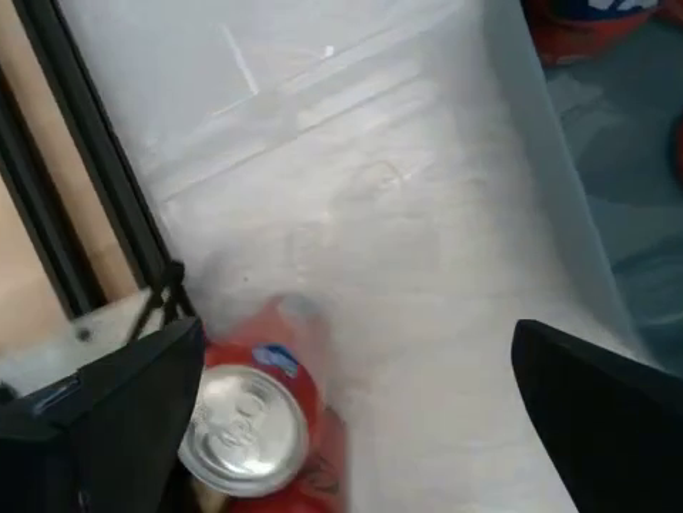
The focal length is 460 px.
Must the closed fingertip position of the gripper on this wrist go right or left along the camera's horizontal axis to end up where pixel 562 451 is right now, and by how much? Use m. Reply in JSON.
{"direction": "right", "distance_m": 0.041}

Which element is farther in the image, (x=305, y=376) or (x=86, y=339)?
(x=86, y=339)

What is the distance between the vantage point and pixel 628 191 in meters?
0.290

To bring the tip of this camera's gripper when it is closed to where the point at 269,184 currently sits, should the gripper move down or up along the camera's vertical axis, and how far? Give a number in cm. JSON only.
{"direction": "up", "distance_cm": 6.6}

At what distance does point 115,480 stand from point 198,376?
0.115ft

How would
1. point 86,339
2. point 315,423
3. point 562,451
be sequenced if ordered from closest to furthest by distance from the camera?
point 562,451 → point 315,423 → point 86,339

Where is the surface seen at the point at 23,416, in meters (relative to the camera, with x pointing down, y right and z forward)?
(0.022, -0.043, 0.058)

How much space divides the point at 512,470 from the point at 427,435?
0.061 meters

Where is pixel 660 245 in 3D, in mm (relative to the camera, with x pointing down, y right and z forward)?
(-6, 191, 292)

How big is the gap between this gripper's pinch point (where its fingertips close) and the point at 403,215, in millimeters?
196

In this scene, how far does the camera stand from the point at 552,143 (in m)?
0.287

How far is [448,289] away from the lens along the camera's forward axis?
0.990 ft

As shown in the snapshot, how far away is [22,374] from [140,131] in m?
0.175

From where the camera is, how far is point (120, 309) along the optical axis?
0.280 metres

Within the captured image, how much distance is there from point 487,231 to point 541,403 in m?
0.214

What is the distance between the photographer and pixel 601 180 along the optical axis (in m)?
0.289

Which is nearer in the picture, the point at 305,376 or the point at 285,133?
the point at 305,376

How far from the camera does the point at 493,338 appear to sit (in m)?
0.304

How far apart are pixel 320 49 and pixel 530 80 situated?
12.7 cm

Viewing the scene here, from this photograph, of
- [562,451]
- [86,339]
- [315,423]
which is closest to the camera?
[562,451]

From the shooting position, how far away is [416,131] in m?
0.291

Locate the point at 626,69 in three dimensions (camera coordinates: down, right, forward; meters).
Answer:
(-0.109, 0.166, 0.283)

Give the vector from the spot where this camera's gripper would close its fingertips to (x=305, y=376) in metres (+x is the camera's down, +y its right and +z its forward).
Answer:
(0.031, -0.016, 0.084)

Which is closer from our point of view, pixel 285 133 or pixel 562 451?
pixel 562 451

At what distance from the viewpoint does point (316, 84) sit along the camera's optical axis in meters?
0.288

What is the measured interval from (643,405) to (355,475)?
0.277m

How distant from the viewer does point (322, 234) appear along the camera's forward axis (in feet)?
0.979
